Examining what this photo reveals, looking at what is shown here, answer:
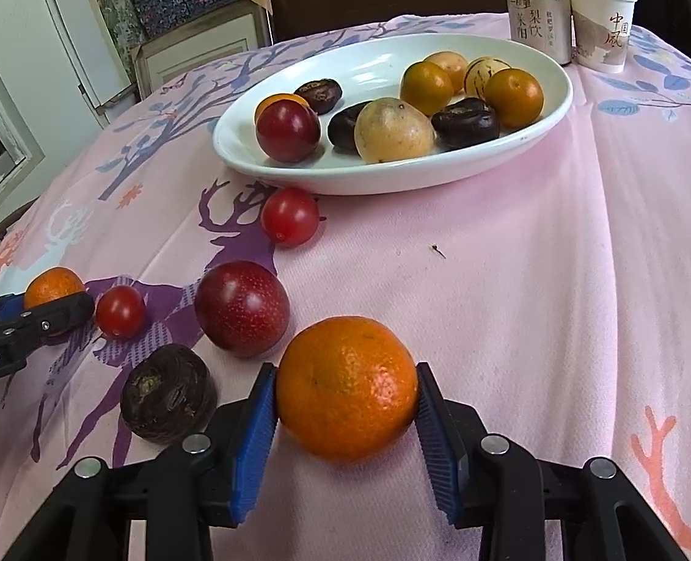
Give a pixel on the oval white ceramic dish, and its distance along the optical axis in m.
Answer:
(540, 131), 0.156 m

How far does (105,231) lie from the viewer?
0.890ft

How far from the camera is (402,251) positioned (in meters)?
0.174

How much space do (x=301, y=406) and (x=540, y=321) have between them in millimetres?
94

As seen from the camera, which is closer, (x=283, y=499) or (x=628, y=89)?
(x=283, y=499)

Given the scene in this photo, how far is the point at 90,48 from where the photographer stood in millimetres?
1000

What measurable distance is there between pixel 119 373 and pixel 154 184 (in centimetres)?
19.2

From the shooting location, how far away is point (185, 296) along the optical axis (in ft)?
0.627

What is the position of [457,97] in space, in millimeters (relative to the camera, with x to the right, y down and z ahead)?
(84, -138, 251)

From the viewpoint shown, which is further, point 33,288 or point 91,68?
point 91,68

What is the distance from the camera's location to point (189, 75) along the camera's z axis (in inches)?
22.31

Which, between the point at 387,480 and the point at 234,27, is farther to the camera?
the point at 234,27

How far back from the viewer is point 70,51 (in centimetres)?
92.7

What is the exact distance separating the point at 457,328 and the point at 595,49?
0.322 metres

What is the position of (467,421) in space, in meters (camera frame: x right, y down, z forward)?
(0.030, 0.035, 0.085)

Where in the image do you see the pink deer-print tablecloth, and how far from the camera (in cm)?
[558,290], 13.6 cm

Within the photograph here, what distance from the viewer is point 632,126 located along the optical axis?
189mm

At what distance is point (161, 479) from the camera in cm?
6.1

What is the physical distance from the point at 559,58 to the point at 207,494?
0.408m
